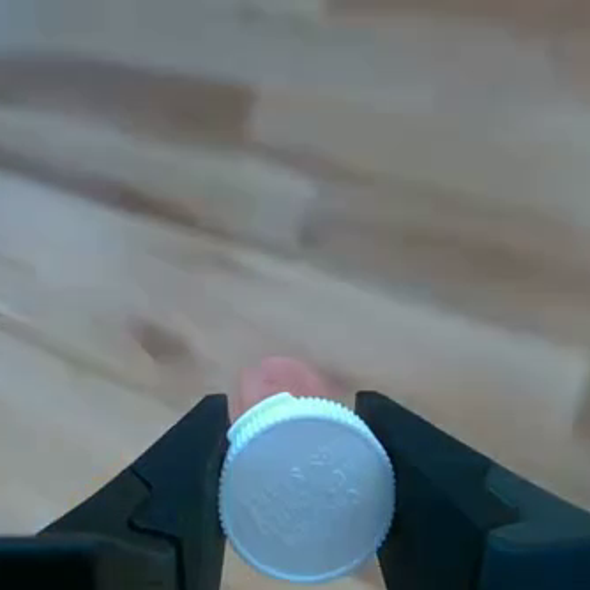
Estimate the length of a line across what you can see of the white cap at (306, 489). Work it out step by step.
Actual size ≈ 2.6 cm
Endpoints: (306, 398), (306, 582)
Apparent size = 582 - 398 = 184 px
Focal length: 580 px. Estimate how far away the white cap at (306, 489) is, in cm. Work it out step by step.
Distance from the camera = focal length * actual size / apparent size = 580 * 2.6 / 184 = 8.2 cm
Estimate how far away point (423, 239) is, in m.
0.269
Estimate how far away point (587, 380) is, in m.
0.238
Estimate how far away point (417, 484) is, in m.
0.076
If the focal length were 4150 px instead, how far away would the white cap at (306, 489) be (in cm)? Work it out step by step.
Distance from the camera = focal length * actual size / apparent size = 4150 * 2.6 / 184 = 58.6 cm
